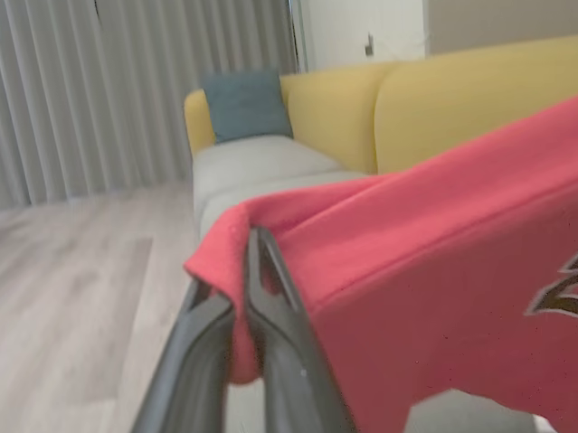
Estimate the real-world distance between the spot at (x=142, y=371) and the spot at (x=272, y=172). [m] Return JSON.
Answer:
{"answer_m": 0.77}
Tell me the distance between the spot at (x=423, y=149) and the spot at (x=2, y=17). [m] Return JSON.
Answer:
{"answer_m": 3.20}
Give me the direct distance from the spot at (x=272, y=183) to the spot at (x=20, y=149). [m] Return JSON.
Answer:
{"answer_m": 2.67}
